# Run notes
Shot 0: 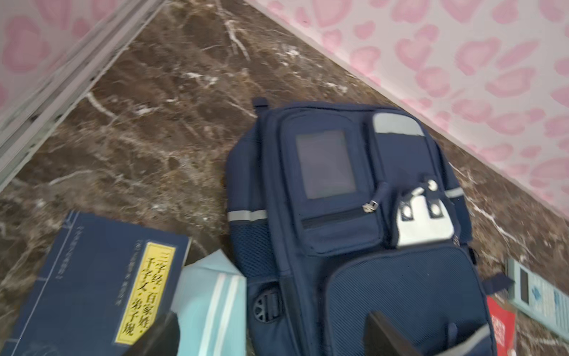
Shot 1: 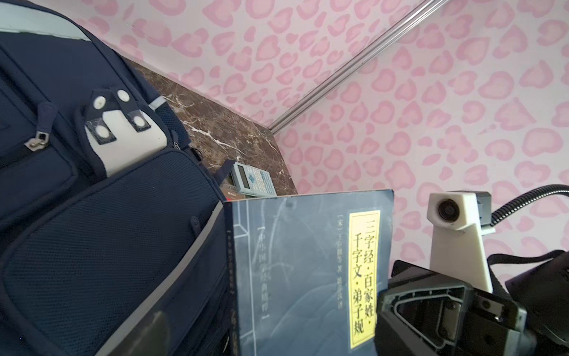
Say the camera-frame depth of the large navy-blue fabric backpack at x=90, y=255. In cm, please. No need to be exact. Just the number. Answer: 19
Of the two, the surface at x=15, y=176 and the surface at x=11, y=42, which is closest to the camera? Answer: surface at x=15, y=176
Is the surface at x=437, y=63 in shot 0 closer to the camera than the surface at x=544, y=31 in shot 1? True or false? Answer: True
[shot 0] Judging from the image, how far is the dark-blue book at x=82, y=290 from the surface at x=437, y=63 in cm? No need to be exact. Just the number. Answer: 63
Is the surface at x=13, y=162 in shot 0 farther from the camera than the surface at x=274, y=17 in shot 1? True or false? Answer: False
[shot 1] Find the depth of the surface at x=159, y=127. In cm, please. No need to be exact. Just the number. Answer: 34
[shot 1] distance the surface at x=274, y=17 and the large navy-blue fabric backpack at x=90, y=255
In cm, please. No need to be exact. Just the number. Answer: 59
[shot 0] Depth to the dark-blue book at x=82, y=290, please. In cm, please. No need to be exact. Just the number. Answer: 22
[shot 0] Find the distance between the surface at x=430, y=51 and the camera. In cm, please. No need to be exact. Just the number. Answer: 47
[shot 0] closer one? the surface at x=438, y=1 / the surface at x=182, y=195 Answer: surface at x=182, y=195
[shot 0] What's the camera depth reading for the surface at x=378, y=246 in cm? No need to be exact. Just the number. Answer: 31
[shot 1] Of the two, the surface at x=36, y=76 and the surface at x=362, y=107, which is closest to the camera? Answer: surface at x=36, y=76
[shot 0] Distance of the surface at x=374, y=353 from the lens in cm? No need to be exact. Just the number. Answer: 9
